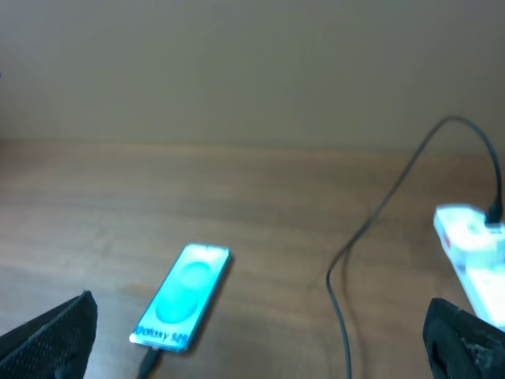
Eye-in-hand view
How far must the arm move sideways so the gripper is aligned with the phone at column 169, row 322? Left: 10.1 centimeters
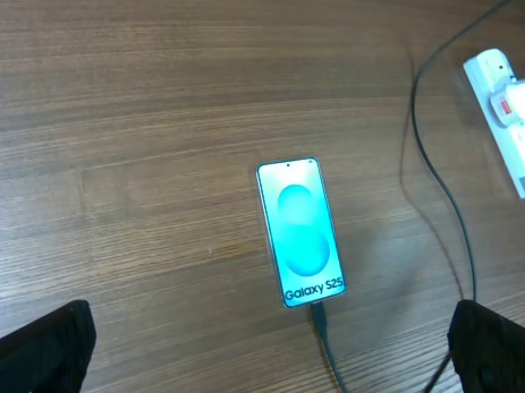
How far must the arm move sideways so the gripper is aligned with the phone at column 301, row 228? Right: 2.7 centimeters
